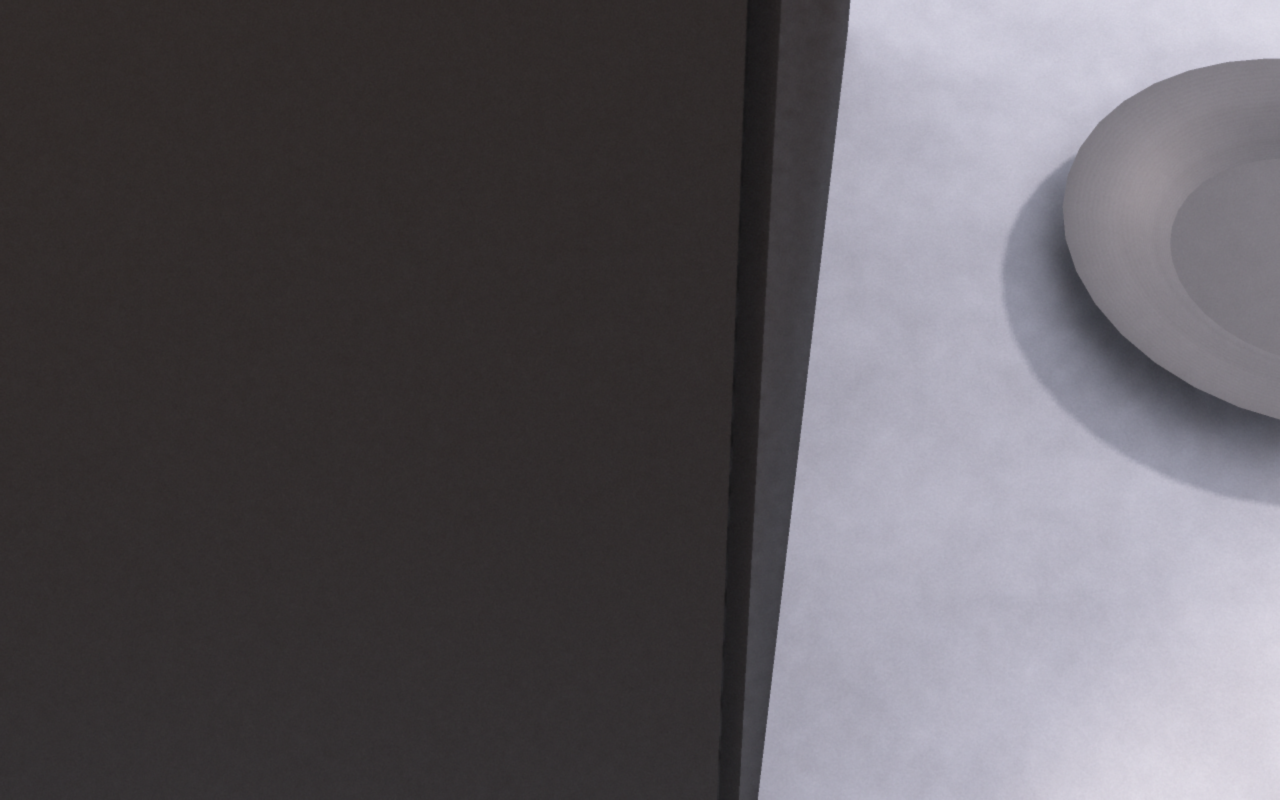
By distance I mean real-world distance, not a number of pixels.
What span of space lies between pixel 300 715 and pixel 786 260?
0.368 feet

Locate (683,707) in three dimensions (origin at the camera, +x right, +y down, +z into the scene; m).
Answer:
(0.007, 0.049, 0.361)

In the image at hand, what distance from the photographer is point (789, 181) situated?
1.094 ft

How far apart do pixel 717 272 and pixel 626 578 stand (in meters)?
0.069

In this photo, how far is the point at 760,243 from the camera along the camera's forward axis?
28.3 cm

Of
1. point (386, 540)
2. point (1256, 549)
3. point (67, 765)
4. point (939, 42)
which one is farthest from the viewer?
point (939, 42)

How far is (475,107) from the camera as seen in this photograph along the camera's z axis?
0.873ft

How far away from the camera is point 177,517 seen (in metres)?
0.340

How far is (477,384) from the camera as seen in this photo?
0.306 meters

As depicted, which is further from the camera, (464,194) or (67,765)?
(67,765)

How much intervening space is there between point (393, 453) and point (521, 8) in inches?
3.42

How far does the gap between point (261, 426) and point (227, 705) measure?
0.259ft

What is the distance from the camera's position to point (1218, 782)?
0.534 m

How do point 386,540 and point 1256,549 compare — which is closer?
point 386,540

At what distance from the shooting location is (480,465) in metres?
0.319

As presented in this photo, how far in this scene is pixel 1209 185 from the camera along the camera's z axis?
0.655 m

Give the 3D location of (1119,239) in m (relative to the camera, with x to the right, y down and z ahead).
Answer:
(0.134, -0.045, 0.632)

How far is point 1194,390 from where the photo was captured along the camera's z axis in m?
0.611

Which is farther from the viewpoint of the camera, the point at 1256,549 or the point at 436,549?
the point at 1256,549

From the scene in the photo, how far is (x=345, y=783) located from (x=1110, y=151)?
346mm

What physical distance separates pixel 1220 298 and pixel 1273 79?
0.084 metres

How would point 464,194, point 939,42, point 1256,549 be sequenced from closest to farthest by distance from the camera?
point 464,194 < point 1256,549 < point 939,42

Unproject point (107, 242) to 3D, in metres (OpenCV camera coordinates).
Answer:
(-0.069, -0.020, 0.294)
